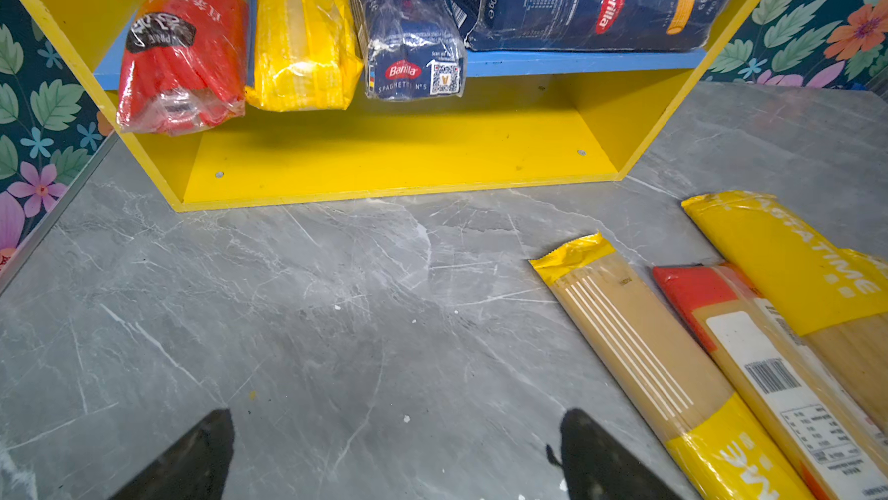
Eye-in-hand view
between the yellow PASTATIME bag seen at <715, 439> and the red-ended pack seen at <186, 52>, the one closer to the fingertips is the red-ended pack.
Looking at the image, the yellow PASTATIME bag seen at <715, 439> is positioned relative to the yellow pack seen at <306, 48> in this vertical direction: down.
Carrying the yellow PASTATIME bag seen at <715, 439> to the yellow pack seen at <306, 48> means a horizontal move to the left in the frame.
